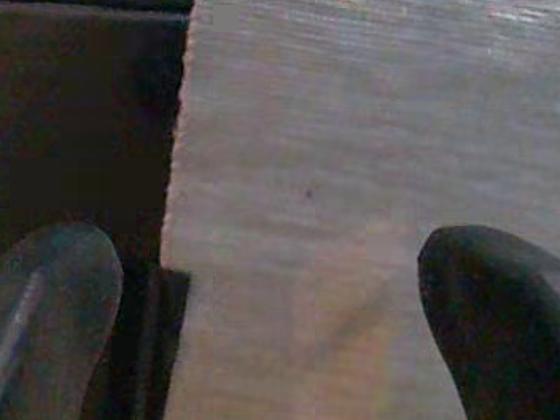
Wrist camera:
additional distance the spot at pixel x=366, y=185 beyond the spot at pixel x=59, y=293: 7.0 centimetres.
the spot at pixel x=371, y=269 vs the spot at pixel x=333, y=45 farther: The spot at pixel x=371, y=269.
the spot at pixel x=218, y=385 or the spot at pixel x=408, y=21 farther away: The spot at pixel x=218, y=385.
depth at the spot at pixel x=221, y=108: 13.4 centimetres.
